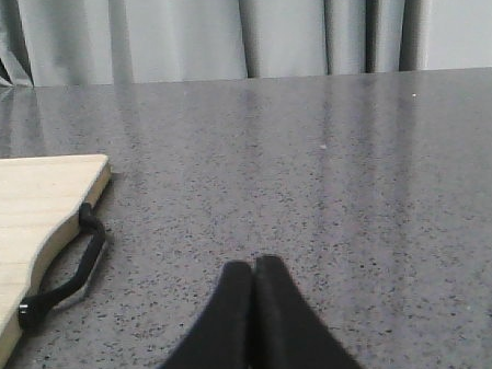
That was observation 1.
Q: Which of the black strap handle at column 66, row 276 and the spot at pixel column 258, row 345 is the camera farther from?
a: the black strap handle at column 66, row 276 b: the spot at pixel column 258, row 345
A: a: the black strap handle at column 66, row 276
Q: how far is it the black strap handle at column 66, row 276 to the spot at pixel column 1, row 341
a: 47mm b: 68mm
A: b: 68mm
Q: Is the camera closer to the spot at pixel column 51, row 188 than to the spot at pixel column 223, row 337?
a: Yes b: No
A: b: No
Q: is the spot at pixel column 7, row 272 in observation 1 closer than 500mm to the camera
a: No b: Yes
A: b: Yes
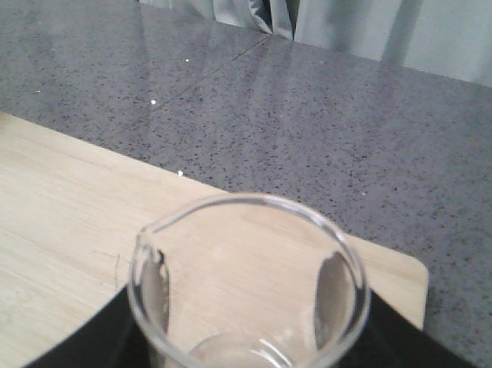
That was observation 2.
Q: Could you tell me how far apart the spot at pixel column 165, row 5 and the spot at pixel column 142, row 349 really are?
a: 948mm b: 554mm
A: b: 554mm
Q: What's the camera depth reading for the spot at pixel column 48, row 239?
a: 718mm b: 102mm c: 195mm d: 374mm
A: c: 195mm
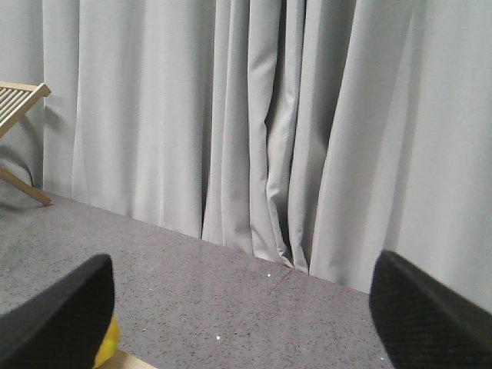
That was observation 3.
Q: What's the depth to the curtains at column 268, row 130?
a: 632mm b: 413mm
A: a: 632mm
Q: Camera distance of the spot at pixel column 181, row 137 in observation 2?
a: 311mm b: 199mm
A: a: 311mm
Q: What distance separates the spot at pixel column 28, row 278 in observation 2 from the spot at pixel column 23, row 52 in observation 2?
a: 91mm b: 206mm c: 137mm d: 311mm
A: d: 311mm
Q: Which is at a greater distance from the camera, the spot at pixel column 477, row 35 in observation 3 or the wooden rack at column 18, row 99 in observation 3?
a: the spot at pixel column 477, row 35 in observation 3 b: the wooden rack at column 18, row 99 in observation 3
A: b: the wooden rack at column 18, row 99 in observation 3
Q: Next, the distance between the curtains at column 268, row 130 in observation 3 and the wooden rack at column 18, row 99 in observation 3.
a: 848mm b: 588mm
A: b: 588mm
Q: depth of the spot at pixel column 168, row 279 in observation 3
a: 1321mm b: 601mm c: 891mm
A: b: 601mm
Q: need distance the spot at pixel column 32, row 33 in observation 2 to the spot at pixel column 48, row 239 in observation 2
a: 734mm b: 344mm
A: b: 344mm
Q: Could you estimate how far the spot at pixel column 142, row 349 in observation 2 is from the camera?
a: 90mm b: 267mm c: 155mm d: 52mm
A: a: 90mm
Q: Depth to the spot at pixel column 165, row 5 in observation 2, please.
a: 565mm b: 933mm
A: a: 565mm
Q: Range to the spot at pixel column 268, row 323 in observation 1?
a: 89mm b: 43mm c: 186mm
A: a: 89mm
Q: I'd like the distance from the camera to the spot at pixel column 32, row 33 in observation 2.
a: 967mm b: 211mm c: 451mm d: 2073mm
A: c: 451mm
